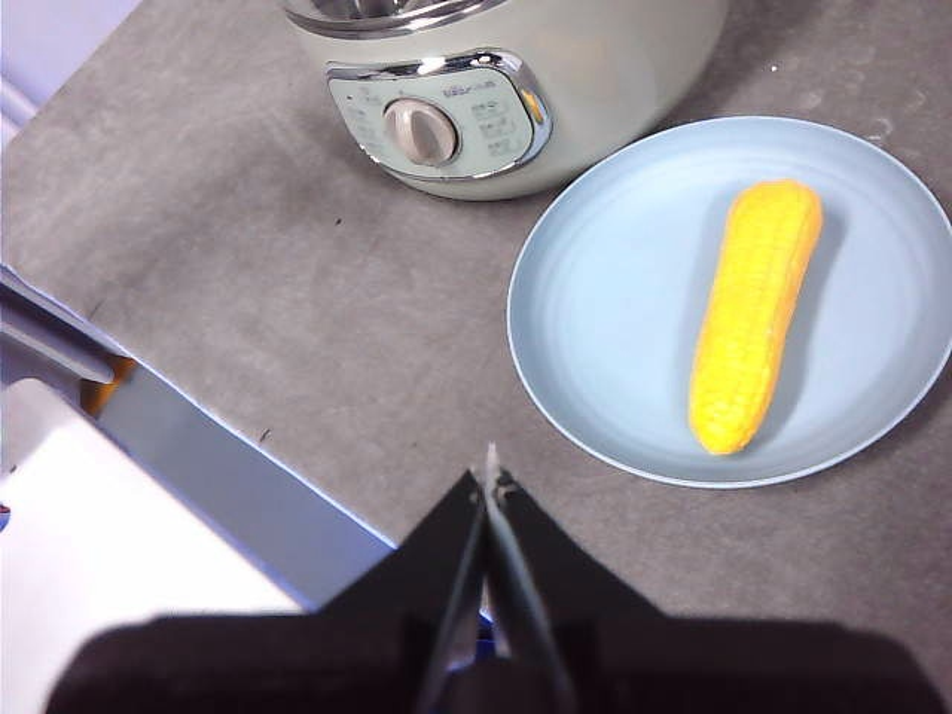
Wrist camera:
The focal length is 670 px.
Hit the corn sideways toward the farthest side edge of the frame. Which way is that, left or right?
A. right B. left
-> B
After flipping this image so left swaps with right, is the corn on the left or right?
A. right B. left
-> B
